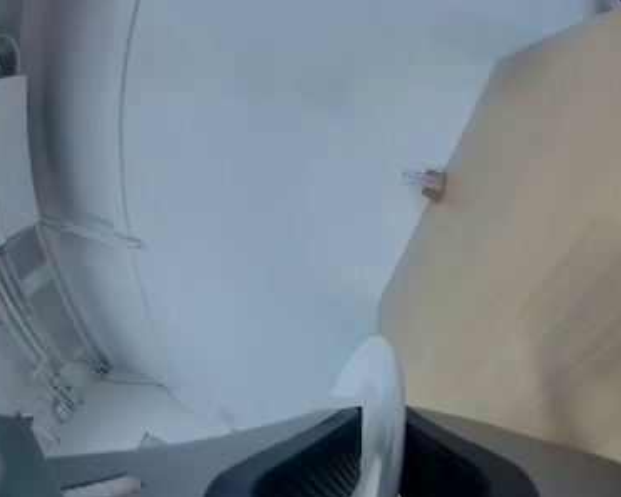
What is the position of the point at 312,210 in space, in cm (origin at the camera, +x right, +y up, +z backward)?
(0.4, 13.3, -89.3)

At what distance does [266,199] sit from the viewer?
931 mm

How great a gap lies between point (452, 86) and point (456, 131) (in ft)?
0.414

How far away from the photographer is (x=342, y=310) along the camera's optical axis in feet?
3.479

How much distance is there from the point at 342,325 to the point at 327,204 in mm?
550

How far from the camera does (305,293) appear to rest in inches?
42.46

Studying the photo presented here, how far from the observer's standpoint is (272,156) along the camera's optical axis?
0.848 meters

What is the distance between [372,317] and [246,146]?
806 mm

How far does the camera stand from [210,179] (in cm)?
97.1

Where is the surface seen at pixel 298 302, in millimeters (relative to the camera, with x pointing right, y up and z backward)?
(-56, -232, -1114)

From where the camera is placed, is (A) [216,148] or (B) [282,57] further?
(A) [216,148]

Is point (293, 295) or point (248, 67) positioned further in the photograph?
point (293, 295)

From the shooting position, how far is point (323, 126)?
0.747 m

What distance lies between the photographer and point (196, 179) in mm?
990

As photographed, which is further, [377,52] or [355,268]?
[355,268]

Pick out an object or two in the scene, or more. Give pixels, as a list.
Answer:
- plate [370,482]

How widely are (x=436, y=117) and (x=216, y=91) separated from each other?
2.257ft

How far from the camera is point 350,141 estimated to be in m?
0.742
